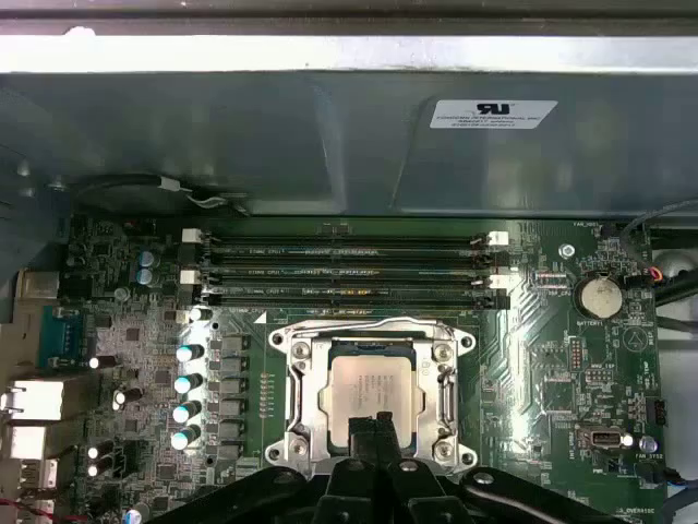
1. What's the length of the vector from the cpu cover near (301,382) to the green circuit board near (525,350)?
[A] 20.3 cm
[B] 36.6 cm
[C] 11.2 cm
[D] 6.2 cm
C
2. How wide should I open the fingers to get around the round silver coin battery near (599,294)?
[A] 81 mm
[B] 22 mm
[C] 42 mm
B
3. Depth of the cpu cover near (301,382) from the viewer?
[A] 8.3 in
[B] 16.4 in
A
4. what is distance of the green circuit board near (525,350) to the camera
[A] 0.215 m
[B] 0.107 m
A
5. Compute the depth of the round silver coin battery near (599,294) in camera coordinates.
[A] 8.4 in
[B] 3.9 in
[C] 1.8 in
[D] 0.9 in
A
